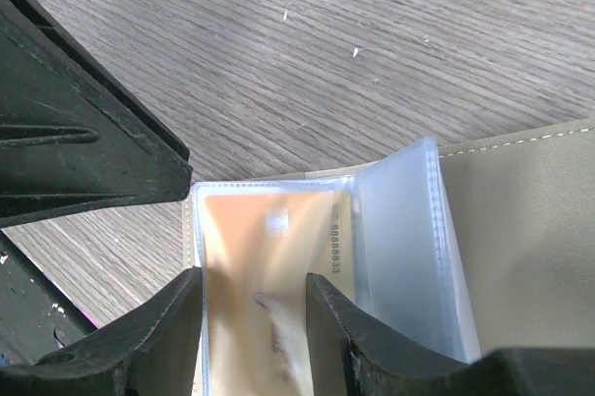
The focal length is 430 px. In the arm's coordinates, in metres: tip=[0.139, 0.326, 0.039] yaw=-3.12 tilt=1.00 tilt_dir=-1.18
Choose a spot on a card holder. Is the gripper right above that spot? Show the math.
Card holder: pixel (548, 223)
Where the gripper would land: (252, 282)
Error right in the image ≈ 0.090 m
Error up in the image ≈ 0.021 m
Image right, in the arm's axes = (cos(yaw), sin(yaw)) = (cos(-3.12), sin(-3.12)) = (-1.000, -0.022)
Image up, in the arm's axes = (-sin(yaw), cos(yaw)) = (0.022, -1.000)
Move = error right × image right + error up × image up = 0.090 × (-1.000, -0.022) + 0.021 × (0.022, -1.000) = (-0.090, -0.023) m
Target = tip + move = (0.139, 0.326) + (-0.090, -0.023) = (0.049, 0.303) m
Length of the move = √((-0.090)² + (-0.023)²) = 0.093 m
Lined up (within 0.02 m)? 0.093 ≥ 0.02, so no
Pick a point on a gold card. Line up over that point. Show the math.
Gold card: pixel (263, 234)
Where the gripper would land: (252, 282)
Error right in the image ≈ 0.003 m
Error up in the image ≈ 0.017 m
Image right, in the arm's axes = (cos(yaw), sin(yaw)) = (cos(-3.12), sin(-3.12)) = (-1.000, -0.022)
Image up, in the arm's axes = (-sin(yaw), cos(yaw)) = (0.022, -1.000)
Move = error right × image right + error up × image up = 0.003 × (-1.000, -0.022) + 0.017 × (0.022, -1.000) = (-0.003, -0.017) m
Target = tip + move = (0.139, 0.326) + (-0.003, -0.017) = (0.136, 0.309) m
Length of the move = √((-0.003)² + (-0.017)²) = 0.017 m
Lined up before moving (within 0.02 m)? 0.017 < 0.02, so yes
